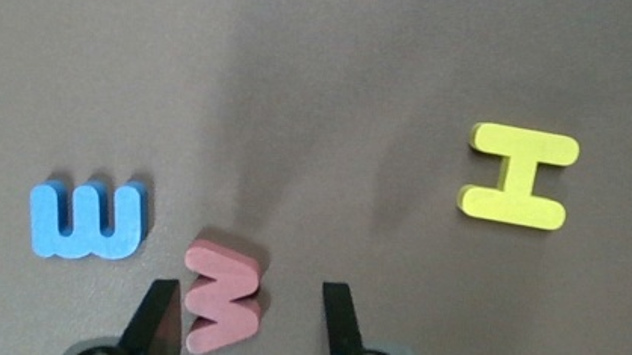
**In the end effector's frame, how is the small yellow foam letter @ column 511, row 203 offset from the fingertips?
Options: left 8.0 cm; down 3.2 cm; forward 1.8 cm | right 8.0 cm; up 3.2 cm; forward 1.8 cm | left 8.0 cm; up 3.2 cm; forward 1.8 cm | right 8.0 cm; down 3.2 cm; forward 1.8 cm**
right 8.0 cm; up 3.2 cm; forward 1.8 cm

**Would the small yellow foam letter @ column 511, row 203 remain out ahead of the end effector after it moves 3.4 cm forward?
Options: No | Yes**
No

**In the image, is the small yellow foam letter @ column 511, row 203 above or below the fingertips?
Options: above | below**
above

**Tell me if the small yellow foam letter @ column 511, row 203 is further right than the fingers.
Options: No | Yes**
Yes

